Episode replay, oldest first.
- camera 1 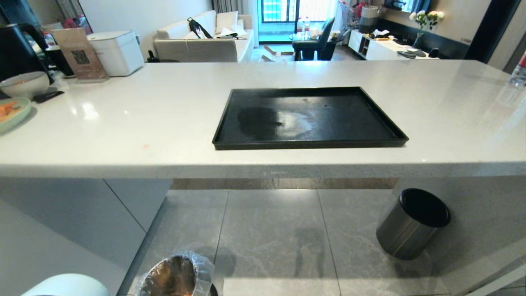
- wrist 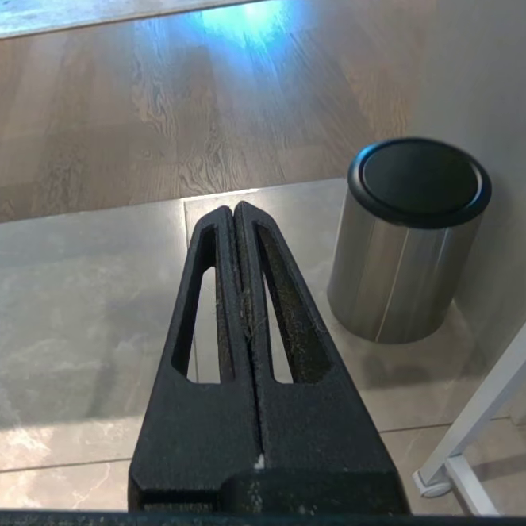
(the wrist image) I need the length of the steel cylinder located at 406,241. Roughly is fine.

36 centimetres

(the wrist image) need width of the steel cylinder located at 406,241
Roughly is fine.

20 centimetres

